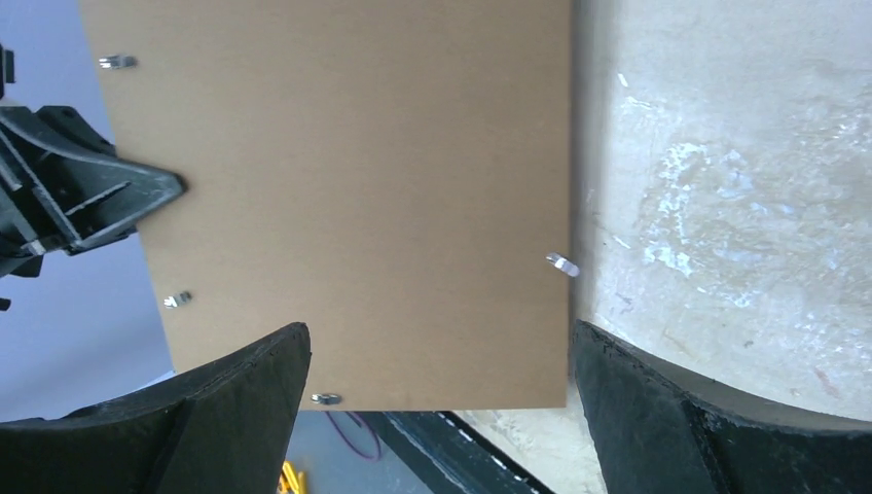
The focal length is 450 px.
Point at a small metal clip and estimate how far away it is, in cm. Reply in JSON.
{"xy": [113, 62], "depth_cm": 27.7}
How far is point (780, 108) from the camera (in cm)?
21.1
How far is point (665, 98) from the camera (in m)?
0.248
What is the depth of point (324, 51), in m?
0.269
